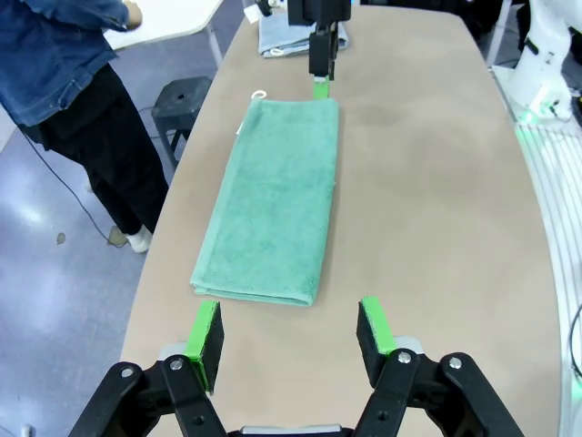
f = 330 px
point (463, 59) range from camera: 59.9 cm
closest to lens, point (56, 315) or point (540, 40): point (540, 40)
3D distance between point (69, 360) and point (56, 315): 26.6 cm
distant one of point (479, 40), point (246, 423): point (479, 40)
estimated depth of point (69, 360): 126.1 cm
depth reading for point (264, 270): 41.9 cm
